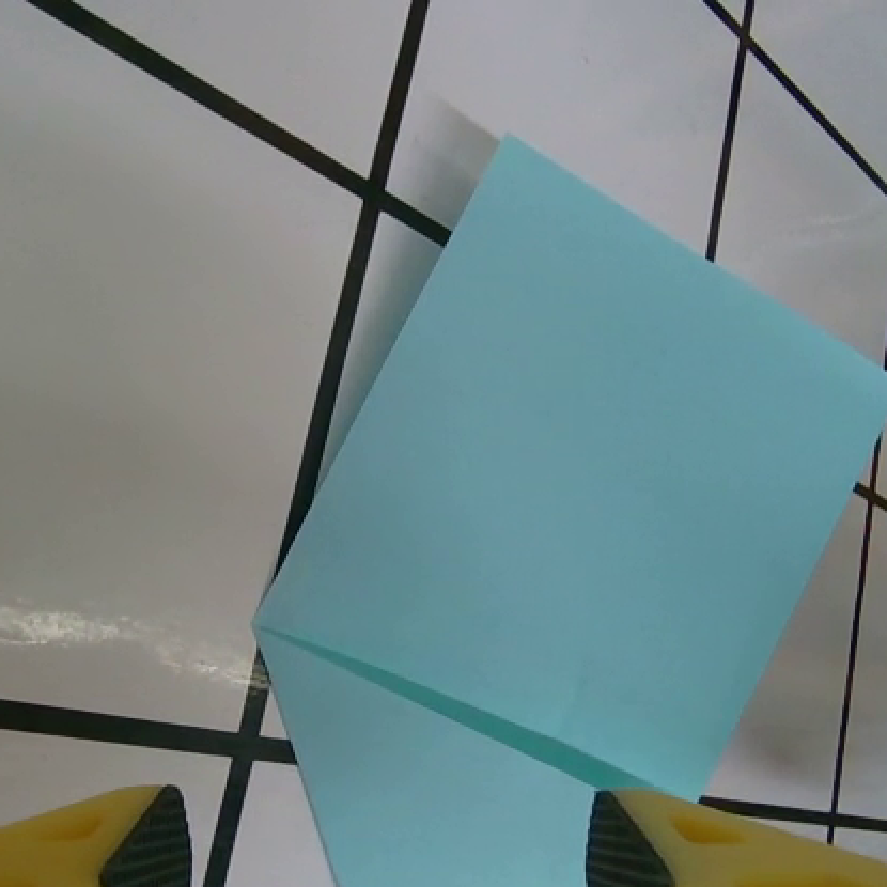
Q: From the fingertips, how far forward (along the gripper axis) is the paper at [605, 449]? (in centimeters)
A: 8.9 centimeters.
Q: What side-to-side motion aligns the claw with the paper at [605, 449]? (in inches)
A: 1.7 inches right.
